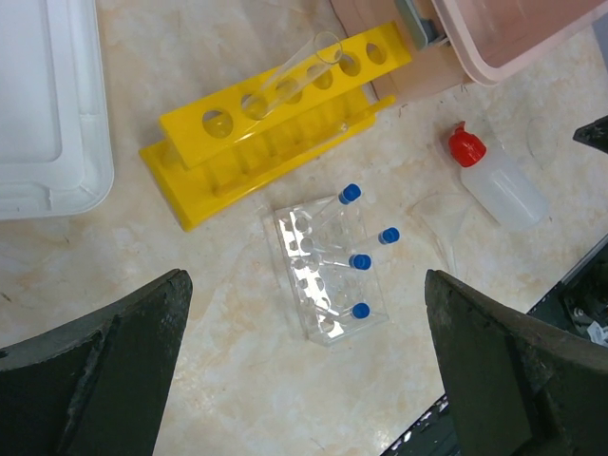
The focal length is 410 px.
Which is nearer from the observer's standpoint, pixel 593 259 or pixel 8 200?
pixel 8 200

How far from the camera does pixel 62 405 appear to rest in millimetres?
73

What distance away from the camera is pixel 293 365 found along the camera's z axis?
39.3 centimetres

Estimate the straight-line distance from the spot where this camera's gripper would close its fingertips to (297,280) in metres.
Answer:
0.25

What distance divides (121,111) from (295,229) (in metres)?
0.18

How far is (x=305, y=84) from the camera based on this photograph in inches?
11.94

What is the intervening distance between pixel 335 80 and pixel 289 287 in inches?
7.57

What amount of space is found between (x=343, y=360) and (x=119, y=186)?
269 millimetres

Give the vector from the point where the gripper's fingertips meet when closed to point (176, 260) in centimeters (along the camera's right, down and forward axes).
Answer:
(-11.0, 0.9, 20.3)

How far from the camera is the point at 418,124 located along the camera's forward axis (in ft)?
1.60

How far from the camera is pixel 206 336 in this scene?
1.176 feet

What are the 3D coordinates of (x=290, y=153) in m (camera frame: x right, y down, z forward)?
(-0.012, -0.067, 0.371)

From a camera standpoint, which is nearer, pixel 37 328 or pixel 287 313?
pixel 37 328

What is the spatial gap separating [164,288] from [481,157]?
0.44 m

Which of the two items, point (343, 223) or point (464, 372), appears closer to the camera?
point (464, 372)

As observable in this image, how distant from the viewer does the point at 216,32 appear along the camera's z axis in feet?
1.25

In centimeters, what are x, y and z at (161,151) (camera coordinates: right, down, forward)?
(-11.8, -6.4, 34.1)

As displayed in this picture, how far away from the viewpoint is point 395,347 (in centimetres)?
44.9

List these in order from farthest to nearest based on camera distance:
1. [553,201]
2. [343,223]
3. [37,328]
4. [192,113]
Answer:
[553,201]
[343,223]
[37,328]
[192,113]

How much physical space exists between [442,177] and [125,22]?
37.2cm

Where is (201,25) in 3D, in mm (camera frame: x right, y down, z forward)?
(-94, -187, 378)

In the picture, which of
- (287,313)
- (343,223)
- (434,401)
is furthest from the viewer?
(434,401)

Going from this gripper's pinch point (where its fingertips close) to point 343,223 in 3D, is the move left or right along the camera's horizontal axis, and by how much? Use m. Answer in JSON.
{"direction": "right", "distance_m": 0.040}

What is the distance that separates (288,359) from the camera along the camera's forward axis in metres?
0.39

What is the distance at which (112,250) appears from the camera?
0.33 meters

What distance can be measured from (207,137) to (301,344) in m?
0.22

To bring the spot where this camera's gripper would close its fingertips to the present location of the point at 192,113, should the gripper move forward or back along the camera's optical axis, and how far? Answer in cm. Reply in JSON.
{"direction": "forward", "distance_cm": 12.6}
